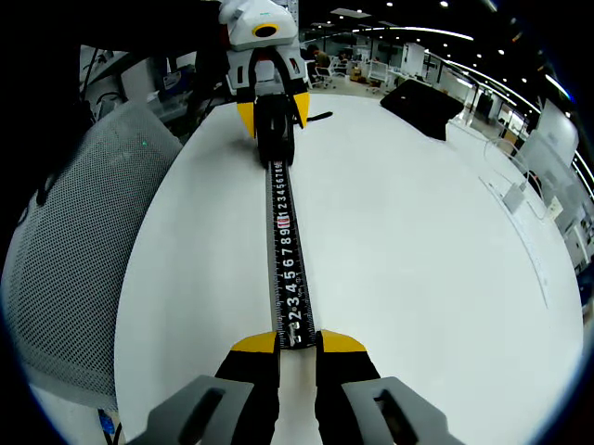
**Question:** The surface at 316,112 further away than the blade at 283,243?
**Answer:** yes

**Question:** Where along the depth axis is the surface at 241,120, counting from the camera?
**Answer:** 35.6 cm

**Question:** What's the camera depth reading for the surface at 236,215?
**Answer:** 19.2 cm

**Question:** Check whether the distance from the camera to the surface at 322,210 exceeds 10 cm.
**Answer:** yes

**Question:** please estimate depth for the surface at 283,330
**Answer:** 11.5 cm

